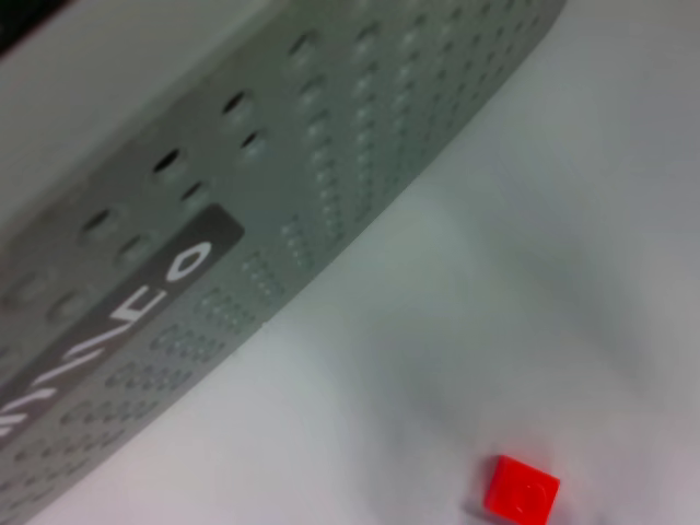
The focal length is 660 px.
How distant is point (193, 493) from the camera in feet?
0.632

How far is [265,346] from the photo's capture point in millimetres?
199

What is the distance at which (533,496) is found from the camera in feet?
0.595

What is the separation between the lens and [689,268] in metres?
0.200

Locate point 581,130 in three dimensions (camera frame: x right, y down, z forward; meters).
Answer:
(0.074, -0.042, 0.208)

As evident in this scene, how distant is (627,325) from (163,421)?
13.9 cm

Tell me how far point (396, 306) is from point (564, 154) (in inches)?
2.77

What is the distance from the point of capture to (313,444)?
194mm

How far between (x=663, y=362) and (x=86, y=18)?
190 mm

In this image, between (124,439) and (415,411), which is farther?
(415,411)

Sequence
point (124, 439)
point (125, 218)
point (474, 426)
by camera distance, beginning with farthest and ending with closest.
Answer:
point (474, 426) > point (124, 439) > point (125, 218)

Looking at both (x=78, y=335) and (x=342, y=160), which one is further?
(x=342, y=160)

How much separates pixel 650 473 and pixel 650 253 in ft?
0.208

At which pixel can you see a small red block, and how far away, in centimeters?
(522, 488), 18.2 centimeters

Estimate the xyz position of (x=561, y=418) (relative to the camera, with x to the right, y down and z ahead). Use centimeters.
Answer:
(6.3, 4.4, 19.3)

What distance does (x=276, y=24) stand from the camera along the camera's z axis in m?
0.068

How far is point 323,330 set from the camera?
19.9 cm

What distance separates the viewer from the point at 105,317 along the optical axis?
0.310 ft
